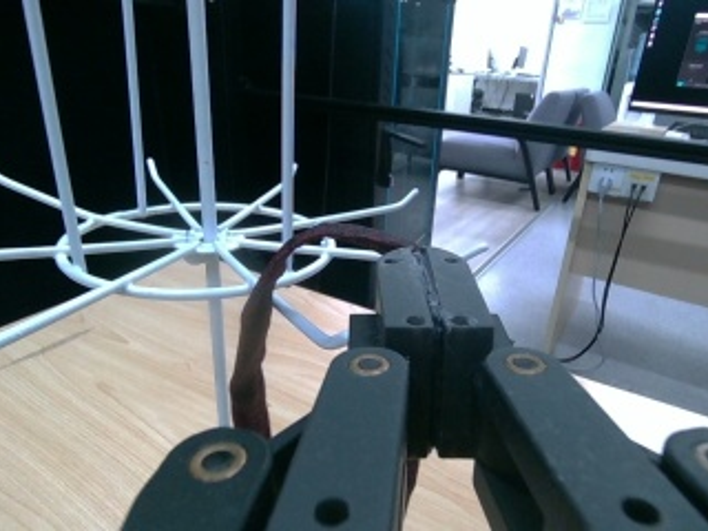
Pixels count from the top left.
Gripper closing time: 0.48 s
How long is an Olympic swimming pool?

50 metres

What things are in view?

A white wire rack on a wooden table, a dark gripper, upholstered seating, a desk with a monitor, and some cables are in view.

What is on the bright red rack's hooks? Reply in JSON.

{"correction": "The rack is white, not bright red", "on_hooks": "nothing visible"}

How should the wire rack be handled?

Grip it by its central post or an upright and move it slowly so the protruding arms don't snag on anything.

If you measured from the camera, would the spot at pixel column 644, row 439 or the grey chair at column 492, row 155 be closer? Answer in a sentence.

The spot at pixel column 644, row 439 and the grey chair at column 492, row 155 differ in depth, and the closer of them is the spot at pixel column 644, row 439.

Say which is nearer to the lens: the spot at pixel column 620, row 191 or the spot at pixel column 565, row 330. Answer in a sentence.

Between the spot at pixel column 620, row 191 and the spot at pixel column 565, row 330, the lens is nearest to the spot at pixel column 620, row 191.

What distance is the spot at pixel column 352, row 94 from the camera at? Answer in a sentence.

The scene depth at the spot at pixel column 352, row 94 is 145 cm.

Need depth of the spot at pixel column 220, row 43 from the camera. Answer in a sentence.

From the lens, the spot at pixel column 220, row 43 is about 133 cm away.

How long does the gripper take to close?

0.48 s

